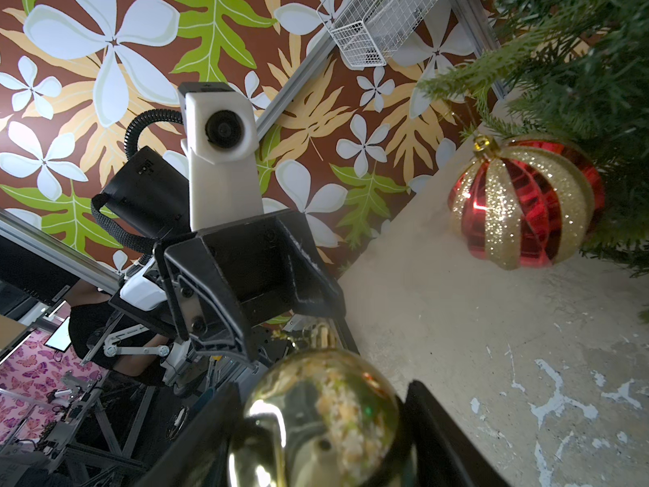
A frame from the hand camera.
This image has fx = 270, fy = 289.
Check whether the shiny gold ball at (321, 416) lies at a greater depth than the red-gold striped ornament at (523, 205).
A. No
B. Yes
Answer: A. No
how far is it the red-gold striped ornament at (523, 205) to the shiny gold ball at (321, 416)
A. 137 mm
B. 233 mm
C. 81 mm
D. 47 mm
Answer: A. 137 mm
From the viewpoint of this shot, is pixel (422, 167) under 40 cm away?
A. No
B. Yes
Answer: A. No
